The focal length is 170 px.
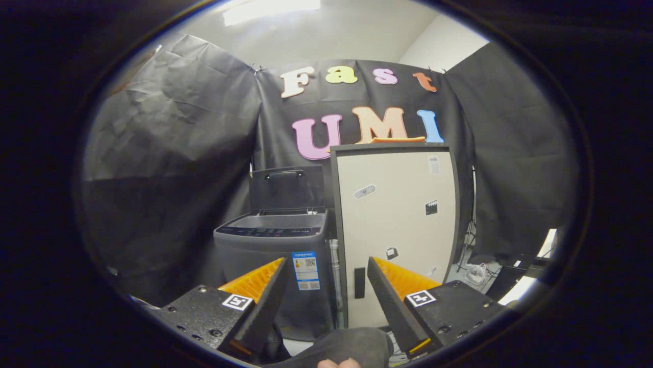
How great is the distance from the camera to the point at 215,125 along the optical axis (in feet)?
1.827

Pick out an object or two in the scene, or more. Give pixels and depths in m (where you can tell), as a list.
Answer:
- small clear bag (478,274)
- tall cream cabinet (395,225): 0.389 m
- ceiling light (270,9)
- dark grey washing machine (275,248): 0.382 m

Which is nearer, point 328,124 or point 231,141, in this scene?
point 231,141

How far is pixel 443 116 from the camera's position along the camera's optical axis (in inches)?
33.67

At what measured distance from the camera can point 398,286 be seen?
0.287 ft

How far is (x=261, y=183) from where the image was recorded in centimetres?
69.1

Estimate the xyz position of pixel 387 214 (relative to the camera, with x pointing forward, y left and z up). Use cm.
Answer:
(38.9, -14.0, -6.6)

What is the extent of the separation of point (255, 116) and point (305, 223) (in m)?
0.767

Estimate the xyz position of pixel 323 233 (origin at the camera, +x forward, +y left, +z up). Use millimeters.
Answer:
(439, 18, -133)

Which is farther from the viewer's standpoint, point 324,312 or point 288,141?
point 288,141

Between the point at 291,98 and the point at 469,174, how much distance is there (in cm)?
134.5

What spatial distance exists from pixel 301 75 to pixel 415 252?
1287 millimetres

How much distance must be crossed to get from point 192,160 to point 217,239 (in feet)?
1.158

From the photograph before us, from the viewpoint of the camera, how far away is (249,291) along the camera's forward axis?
0.081 meters

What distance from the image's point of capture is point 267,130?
0.889 m

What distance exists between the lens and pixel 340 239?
1.303 ft

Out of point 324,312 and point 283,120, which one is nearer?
point 324,312

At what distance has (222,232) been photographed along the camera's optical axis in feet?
1.353
